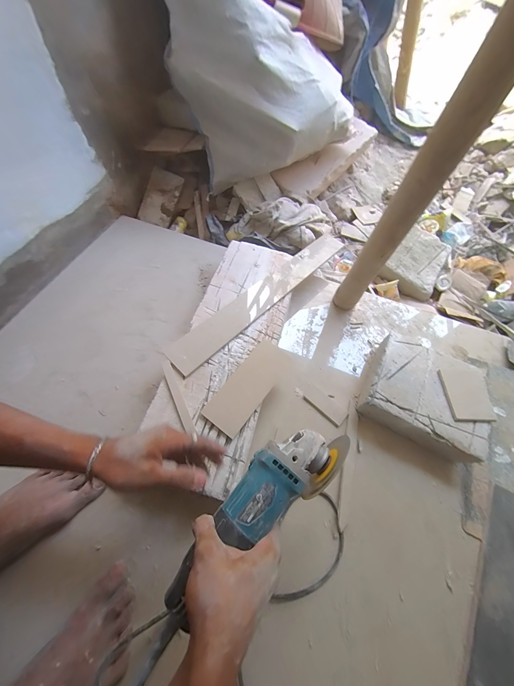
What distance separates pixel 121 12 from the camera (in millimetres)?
677

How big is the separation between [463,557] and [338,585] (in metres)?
0.227

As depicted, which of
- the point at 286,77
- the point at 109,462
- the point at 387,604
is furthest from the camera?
the point at 286,77

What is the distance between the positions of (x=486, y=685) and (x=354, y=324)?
2.083ft

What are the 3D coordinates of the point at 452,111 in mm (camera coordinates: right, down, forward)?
(256, -303, 336)

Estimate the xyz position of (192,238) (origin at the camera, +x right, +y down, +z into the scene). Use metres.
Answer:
(-0.208, -0.339, 0.844)

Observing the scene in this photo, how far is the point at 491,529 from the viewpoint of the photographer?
466 millimetres

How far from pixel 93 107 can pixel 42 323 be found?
22.39 inches

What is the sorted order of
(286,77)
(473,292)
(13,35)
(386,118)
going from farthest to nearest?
(386,118) > (473,292) > (286,77) > (13,35)

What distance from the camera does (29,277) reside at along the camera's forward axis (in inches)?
25.86

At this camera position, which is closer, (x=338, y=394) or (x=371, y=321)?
(x=338, y=394)

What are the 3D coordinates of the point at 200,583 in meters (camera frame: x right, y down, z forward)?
(-0.053, 0.226, 0.245)

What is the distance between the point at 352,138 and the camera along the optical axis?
2.804 ft

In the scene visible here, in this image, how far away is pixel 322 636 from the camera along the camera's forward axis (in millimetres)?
403

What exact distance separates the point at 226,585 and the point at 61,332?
0.641 m

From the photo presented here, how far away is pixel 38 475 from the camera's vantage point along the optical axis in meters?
0.477

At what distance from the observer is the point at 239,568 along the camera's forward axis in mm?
256

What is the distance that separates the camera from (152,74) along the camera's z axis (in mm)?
769

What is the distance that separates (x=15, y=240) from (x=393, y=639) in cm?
106.0

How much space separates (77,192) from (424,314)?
1.007 meters

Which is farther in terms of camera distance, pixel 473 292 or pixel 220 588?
pixel 473 292

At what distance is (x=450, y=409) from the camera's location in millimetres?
506

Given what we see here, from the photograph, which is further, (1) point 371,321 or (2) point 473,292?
(2) point 473,292
